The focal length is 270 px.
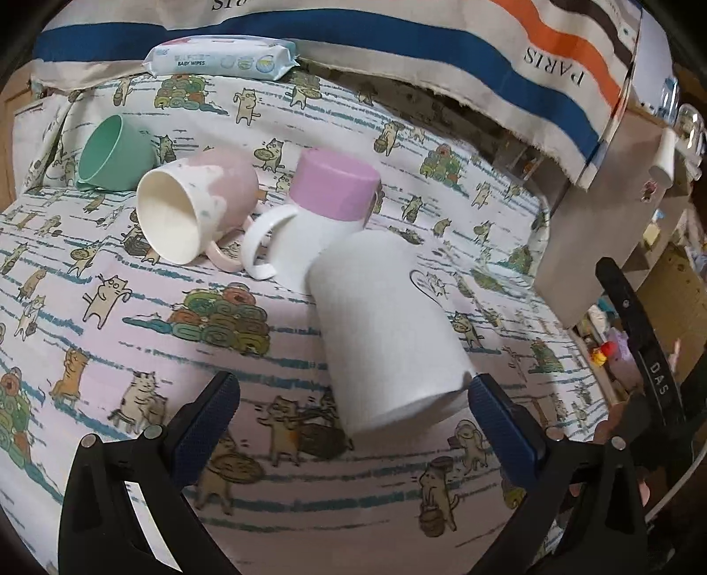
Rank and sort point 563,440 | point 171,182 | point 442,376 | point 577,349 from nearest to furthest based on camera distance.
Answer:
point 563,440, point 442,376, point 171,182, point 577,349

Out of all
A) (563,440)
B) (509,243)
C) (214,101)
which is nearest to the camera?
(563,440)

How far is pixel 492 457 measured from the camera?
164mm

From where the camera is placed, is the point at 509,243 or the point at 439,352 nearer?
the point at 439,352

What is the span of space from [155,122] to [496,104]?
0.514 meters

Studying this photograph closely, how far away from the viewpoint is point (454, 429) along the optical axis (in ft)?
0.573

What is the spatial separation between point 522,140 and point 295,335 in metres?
0.453

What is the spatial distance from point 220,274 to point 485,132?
60.2 cm

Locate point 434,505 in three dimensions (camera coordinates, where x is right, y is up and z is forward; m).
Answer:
(0.052, -0.132, 0.127)

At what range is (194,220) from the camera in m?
0.207

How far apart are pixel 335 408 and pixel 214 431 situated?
0.092 m

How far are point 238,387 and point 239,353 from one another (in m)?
0.062

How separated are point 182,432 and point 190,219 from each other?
204 millimetres

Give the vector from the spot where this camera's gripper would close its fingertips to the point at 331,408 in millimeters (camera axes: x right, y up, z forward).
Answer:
(-13, -36, 28)

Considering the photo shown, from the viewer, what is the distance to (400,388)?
0.351ft

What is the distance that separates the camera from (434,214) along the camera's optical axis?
43.2cm

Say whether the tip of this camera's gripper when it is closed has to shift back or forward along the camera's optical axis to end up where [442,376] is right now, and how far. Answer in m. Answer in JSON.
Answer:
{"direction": "back", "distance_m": 0.023}

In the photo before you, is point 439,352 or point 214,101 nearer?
point 439,352

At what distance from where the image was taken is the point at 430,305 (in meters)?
0.139

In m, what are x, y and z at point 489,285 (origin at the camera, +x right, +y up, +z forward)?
(0.215, 0.015, 0.387)

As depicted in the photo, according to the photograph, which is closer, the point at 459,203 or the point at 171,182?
the point at 171,182

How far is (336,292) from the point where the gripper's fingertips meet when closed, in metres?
0.046

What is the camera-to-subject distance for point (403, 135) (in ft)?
1.079

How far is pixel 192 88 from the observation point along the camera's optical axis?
225 millimetres

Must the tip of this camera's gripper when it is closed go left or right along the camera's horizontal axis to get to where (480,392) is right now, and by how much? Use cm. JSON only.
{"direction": "right", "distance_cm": 5.2}

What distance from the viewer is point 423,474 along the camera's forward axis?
0.142 metres

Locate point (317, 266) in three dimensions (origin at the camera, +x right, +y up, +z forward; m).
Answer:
(-0.023, 0.019, 0.182)
